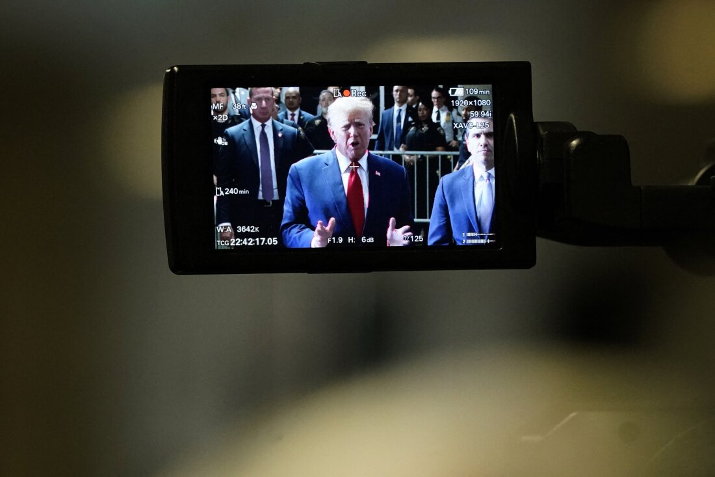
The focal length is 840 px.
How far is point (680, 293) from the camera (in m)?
0.278
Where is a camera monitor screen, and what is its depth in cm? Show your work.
Position in the image: (348, 166)
Endpoints: (165, 169), (531, 166)
Apparent span = sqrt((531 - 165)^2 + (169 - 166)^2) = 366 px
Physical span: about 10.0 cm
Depth = focal length * physical span / apparent span = 840 * 10.0 / 366 = 23.0 cm
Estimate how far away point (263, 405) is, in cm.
27.6
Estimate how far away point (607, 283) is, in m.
0.276
